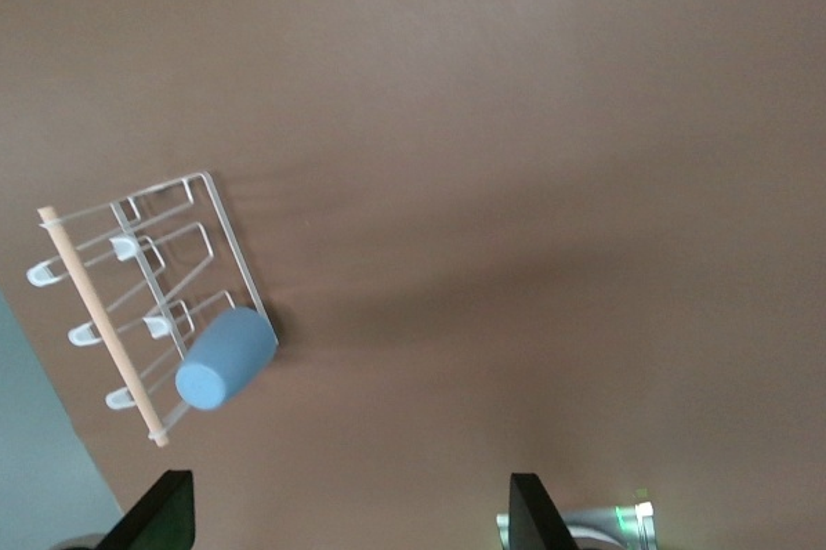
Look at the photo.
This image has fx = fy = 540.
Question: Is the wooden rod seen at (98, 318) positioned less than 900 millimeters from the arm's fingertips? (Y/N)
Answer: Y

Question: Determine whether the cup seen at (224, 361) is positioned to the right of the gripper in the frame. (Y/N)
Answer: N

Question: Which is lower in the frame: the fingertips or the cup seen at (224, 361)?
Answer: The fingertips are lower in the frame.

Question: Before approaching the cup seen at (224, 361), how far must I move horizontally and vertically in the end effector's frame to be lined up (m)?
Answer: Shift 0.154 meters left and 0.052 meters down.

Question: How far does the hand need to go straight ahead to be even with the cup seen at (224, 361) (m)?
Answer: Roughly 0.366 meters ahead of the tips.

